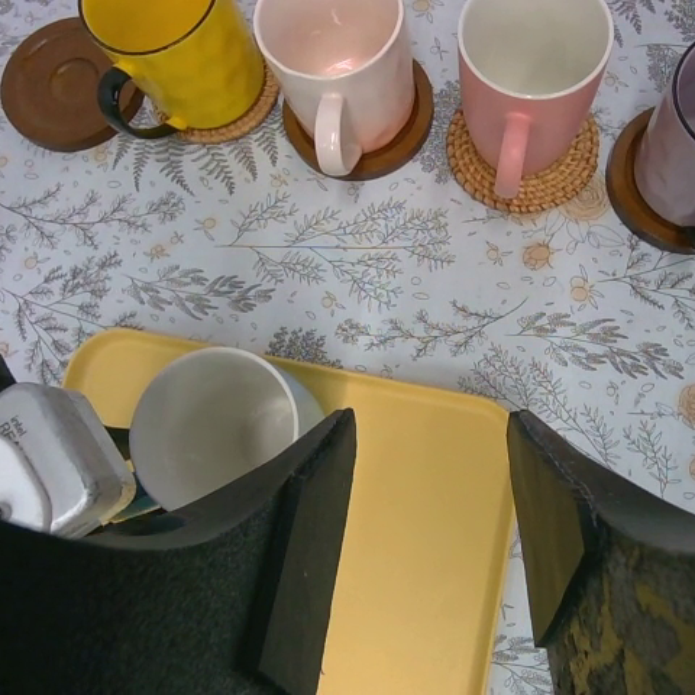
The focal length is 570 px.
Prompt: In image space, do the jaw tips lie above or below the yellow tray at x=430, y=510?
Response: In the camera image, the jaw tips are above the yellow tray at x=430, y=510.

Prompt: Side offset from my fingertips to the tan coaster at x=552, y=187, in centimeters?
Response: Estimate: 8.1 centimeters to the right.

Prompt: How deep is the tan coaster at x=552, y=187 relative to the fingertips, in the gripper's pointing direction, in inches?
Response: 10.0 inches or so.

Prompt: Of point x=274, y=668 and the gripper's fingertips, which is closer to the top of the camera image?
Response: The gripper's fingertips are closer to the top edge than point x=274, y=668.

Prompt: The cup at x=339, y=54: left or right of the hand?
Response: The cup at x=339, y=54? left.

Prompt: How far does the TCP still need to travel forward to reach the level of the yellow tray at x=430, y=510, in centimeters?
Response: 7.0 centimeters from the fingertips.

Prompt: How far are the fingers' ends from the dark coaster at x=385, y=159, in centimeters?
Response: 28.9 centimeters away.

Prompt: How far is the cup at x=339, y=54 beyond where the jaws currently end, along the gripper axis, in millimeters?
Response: Approximately 310 millimeters.

